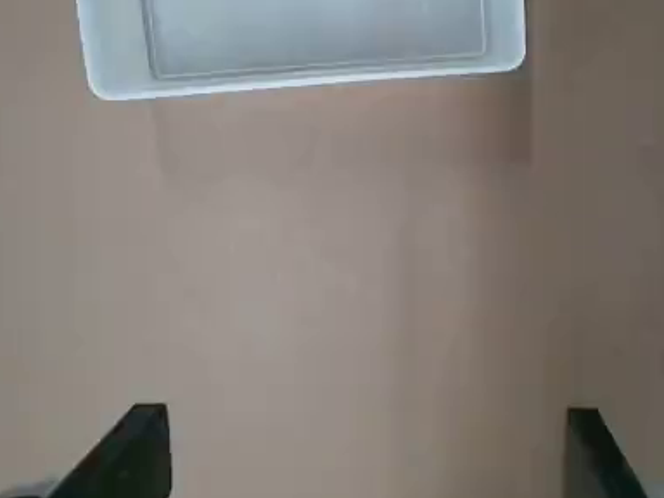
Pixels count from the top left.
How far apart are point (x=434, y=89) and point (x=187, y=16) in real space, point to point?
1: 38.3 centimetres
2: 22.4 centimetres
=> 2
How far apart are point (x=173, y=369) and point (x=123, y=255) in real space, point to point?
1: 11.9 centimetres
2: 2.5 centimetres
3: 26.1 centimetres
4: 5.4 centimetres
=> 1
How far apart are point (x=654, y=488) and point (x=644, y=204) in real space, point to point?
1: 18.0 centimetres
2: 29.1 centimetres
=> 2
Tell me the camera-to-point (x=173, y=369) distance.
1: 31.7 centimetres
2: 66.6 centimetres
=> 2
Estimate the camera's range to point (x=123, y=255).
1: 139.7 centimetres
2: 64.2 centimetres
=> 2
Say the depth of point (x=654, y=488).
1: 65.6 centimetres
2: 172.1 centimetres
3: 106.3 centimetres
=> 1
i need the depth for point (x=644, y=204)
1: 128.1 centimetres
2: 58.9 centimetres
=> 2
